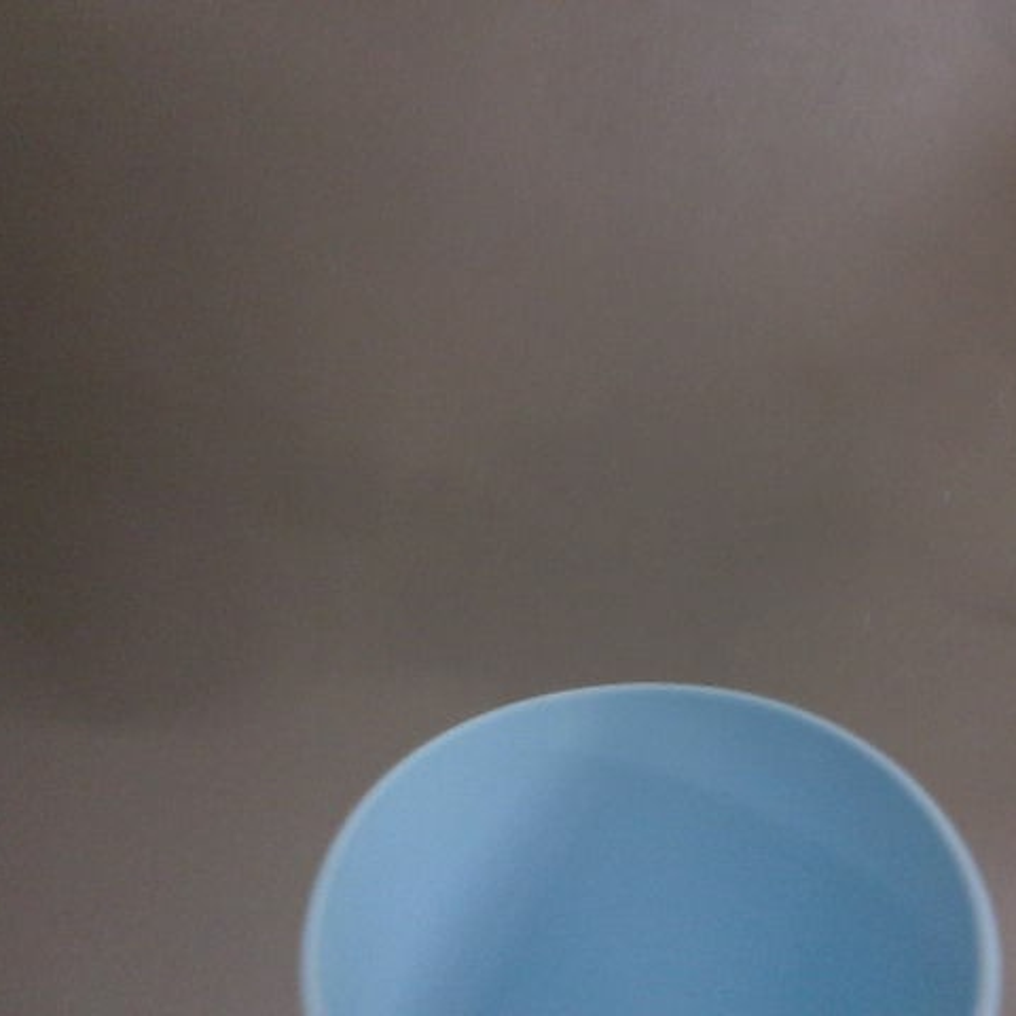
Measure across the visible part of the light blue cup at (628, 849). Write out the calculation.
Real span ≈ 10.7 cm
Edge pixels: (331, 849), (964, 849)
Apparent span = 964 − 331 = 633 px
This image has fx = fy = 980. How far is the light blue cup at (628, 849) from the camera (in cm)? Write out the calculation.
Distance = focal length × real span / apparent span = 980 × 10.7 / 633 = 16.6 cm
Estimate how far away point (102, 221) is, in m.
0.230
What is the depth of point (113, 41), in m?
0.236
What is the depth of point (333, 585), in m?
0.248
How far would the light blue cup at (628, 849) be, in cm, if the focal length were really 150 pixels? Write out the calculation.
Distance = focal length × real span / apparent span = 150 × 10.7 / 633 = 2.5 cm
